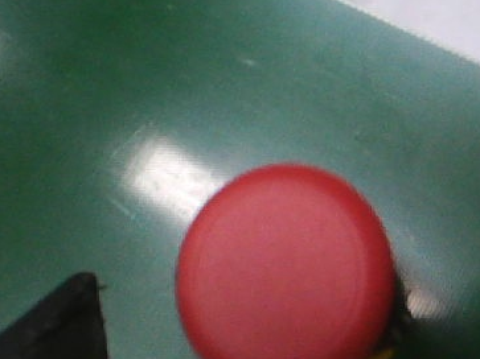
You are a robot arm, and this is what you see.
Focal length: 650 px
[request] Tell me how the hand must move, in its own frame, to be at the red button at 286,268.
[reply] Left: 3 mm, then up: 15 mm, then back: 8 mm
